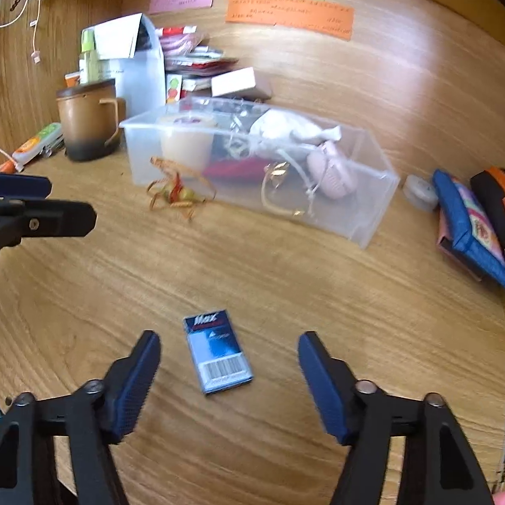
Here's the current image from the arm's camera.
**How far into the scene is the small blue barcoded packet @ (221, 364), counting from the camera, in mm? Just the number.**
130

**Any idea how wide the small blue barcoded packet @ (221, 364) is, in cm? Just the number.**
2.6

